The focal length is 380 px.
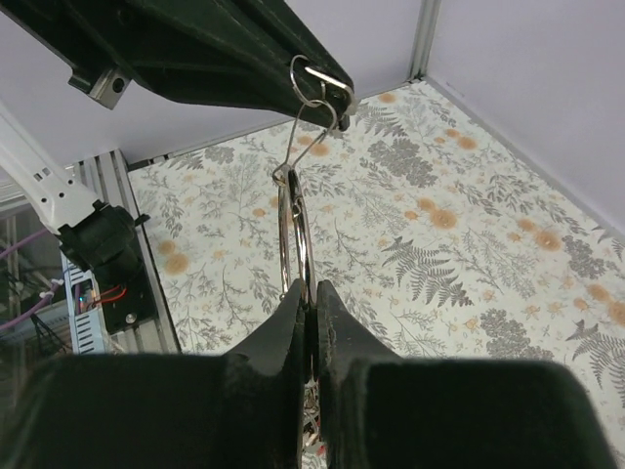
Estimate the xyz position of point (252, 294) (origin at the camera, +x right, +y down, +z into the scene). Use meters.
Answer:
(-0.095, 0.083, 0.573)

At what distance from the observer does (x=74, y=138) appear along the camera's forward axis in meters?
0.720

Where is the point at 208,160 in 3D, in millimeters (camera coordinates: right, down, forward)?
(-211, -154, 751)

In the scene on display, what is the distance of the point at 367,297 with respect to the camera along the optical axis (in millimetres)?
569

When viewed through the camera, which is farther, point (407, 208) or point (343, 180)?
point (343, 180)

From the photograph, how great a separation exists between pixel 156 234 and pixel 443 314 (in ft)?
1.565

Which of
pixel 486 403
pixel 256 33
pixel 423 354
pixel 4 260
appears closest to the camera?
pixel 486 403

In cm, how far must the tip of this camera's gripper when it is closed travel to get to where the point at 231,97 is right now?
8.5

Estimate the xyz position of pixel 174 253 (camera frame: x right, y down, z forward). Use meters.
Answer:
(-0.230, 0.024, 0.619)

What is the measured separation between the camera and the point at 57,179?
0.439 metres

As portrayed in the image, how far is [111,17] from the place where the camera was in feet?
0.406

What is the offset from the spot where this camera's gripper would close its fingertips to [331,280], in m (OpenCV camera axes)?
(0.025, 0.046, 0.437)

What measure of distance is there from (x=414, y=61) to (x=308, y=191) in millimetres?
500

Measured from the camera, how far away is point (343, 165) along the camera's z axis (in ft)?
2.432

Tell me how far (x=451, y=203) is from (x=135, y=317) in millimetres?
547

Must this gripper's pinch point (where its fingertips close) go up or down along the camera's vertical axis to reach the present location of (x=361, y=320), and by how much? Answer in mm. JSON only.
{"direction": "down", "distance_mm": 99}

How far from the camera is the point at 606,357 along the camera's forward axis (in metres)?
0.513

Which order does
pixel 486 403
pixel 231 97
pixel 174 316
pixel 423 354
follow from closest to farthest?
pixel 486 403 → pixel 231 97 → pixel 423 354 → pixel 174 316

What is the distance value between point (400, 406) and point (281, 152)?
0.759m

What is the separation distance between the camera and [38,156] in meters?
0.423

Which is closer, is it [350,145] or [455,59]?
[350,145]

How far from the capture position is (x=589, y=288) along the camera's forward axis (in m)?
0.576

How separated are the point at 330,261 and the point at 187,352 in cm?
24.7

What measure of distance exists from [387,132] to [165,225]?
477mm

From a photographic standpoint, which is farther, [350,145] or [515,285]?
[350,145]

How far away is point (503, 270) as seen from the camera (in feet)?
1.958

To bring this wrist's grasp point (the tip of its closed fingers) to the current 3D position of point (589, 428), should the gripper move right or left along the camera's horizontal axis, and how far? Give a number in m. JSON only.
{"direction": "right", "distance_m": 0.023}
